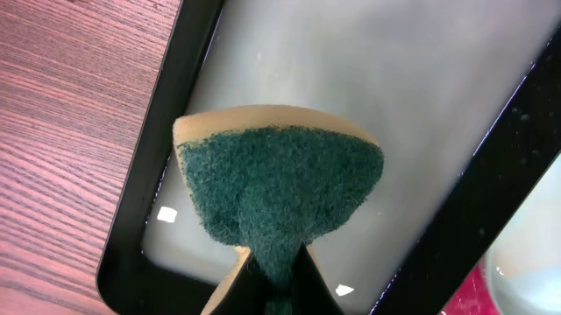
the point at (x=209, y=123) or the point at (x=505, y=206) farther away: point at (x=505, y=206)
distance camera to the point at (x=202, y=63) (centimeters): 15.6
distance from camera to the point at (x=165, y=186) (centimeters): 17.7
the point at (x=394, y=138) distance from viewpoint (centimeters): 17.3
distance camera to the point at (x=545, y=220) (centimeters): 19.3
